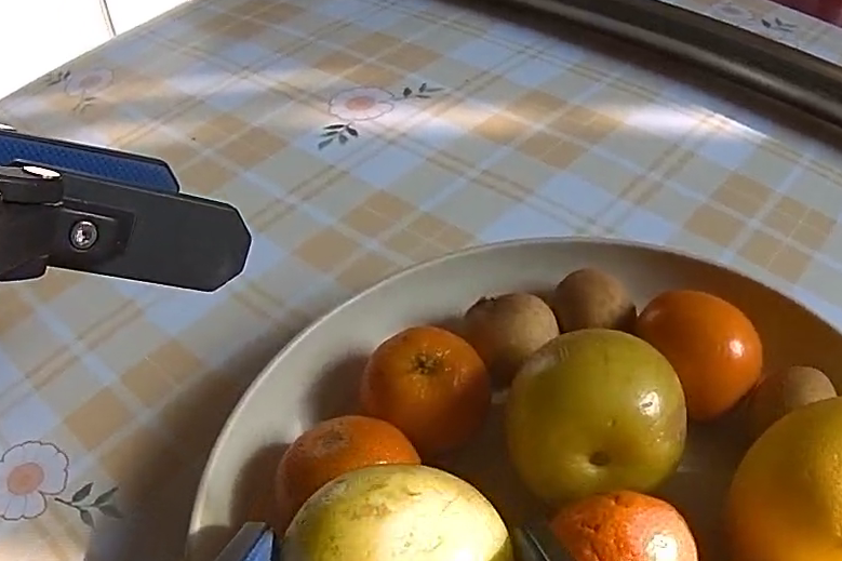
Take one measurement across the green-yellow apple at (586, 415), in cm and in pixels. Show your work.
True size ≈ 4.5 cm
Edges: (503, 430), (685, 398)
Size in pixels = sqrt((685 - 503)^2 + (430 - 398)^2) = 185 px
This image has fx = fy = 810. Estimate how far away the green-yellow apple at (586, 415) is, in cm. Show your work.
Depth = focal length * true size / size in pixels = 810 * 4.5 / 185 = 19.7 cm
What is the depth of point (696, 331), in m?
0.208
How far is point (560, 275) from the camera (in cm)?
24.6
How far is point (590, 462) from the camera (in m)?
0.182
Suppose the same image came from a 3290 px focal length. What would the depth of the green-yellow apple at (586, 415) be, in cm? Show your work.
Depth = focal length * true size / size in pixels = 3290 * 4.5 / 185 = 80.0 cm
